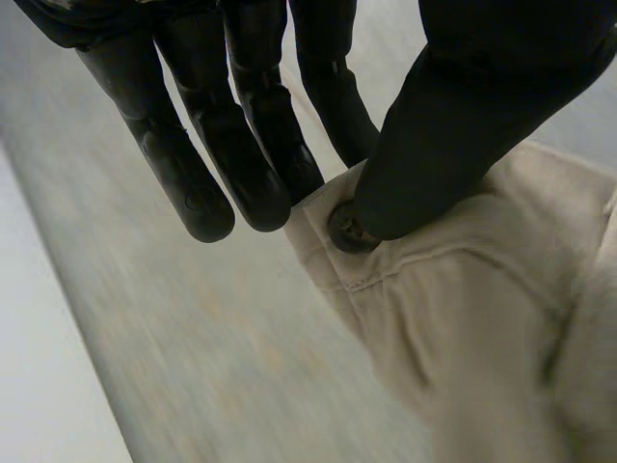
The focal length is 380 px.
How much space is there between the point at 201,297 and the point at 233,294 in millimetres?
57

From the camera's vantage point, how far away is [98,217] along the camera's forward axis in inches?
27.84

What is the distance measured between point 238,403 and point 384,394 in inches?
9.04

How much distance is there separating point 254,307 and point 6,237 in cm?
44.9

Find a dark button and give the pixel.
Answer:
[345,230]

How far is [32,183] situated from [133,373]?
1.424 ft

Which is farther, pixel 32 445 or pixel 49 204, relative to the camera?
pixel 49 204

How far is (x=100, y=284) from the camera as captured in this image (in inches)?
26.43

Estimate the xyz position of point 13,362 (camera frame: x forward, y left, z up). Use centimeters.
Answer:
(55.0, 43.4, -18.7)

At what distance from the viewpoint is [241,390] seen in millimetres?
603

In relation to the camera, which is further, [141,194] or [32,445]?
[141,194]

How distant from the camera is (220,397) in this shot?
0.60m

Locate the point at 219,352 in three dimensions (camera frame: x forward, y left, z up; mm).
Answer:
(622, 148, -194)

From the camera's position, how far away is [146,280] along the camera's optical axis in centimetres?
66.5

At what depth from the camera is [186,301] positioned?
0.65 m

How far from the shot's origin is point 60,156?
75.2 cm

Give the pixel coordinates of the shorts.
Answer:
(464, 317)

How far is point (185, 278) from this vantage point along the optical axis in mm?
660
